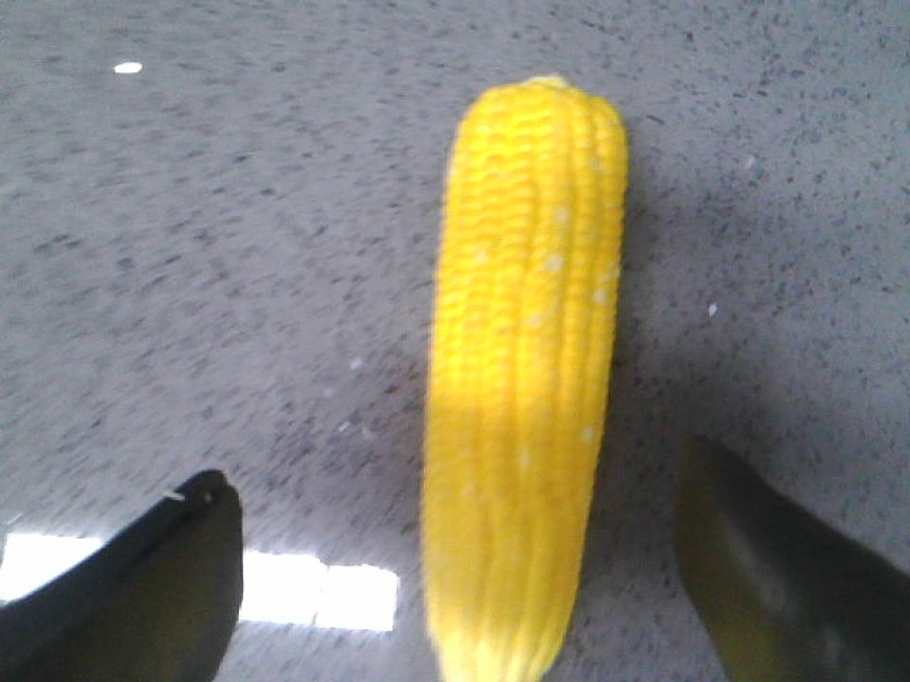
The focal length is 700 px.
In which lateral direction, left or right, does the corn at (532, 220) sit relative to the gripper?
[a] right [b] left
a

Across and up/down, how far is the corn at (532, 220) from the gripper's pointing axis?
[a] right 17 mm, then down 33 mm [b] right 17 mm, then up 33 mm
b

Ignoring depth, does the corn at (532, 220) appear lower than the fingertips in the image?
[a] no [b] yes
a

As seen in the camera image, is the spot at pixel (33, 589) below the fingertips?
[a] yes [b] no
a

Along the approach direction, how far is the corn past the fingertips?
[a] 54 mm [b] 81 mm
b

